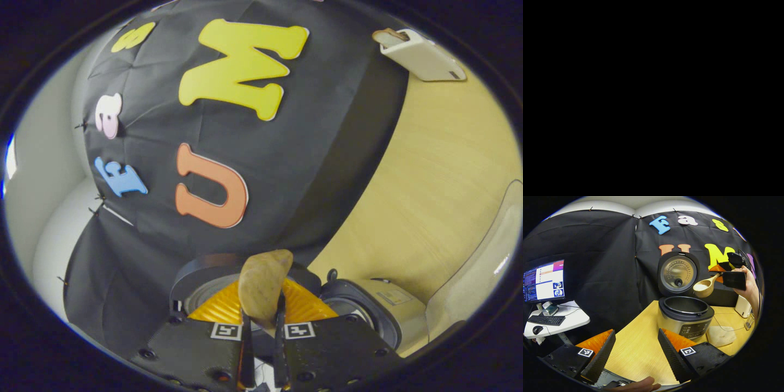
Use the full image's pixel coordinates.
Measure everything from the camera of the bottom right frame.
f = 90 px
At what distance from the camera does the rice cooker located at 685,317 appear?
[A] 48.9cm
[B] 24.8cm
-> [B]
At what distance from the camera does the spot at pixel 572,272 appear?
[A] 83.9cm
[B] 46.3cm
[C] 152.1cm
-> [B]
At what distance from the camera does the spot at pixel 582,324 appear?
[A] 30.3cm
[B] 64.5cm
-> [A]
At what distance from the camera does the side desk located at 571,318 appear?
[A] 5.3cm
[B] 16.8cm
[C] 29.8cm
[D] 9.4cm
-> [C]
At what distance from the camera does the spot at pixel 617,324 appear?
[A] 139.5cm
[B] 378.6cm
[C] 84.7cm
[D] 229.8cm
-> [C]
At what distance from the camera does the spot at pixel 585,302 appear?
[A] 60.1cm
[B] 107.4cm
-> [A]
